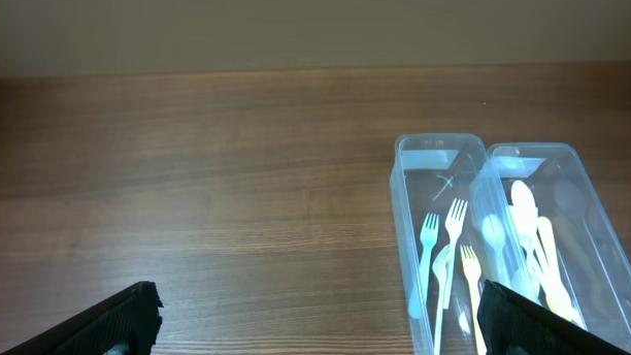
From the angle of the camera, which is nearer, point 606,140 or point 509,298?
point 509,298

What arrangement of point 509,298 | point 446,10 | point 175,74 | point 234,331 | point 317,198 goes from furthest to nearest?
point 175,74 > point 446,10 > point 317,198 > point 234,331 > point 509,298

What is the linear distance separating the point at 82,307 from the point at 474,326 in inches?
21.83

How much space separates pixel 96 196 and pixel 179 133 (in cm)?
17.4

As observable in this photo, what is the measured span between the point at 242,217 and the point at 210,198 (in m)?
0.07

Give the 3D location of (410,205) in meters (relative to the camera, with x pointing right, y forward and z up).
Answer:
(0.157, 0.548, -0.047)

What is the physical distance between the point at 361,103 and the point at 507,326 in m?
0.61

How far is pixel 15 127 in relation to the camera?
0.64 m

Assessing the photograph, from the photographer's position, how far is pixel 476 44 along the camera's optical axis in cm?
66.8

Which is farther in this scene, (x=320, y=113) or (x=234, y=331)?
(x=320, y=113)

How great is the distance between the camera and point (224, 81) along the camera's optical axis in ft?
2.27

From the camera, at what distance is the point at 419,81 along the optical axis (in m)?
0.69

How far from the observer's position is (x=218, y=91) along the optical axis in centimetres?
67.7

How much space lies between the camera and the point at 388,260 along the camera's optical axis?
50.8 centimetres

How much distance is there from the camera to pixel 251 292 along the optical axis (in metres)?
0.49

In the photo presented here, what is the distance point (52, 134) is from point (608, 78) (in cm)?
112.1

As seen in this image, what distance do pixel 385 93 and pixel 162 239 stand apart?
0.49 m

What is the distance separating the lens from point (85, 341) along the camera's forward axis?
2.63 inches

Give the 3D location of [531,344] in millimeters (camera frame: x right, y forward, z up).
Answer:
(47, 71, -36)

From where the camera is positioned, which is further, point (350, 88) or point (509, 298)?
point (350, 88)

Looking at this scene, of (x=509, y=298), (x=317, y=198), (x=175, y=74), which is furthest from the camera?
(x=175, y=74)

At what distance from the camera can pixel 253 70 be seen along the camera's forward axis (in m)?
0.71

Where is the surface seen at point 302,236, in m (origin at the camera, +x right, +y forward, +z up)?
(-0.020, 0.527, -0.093)
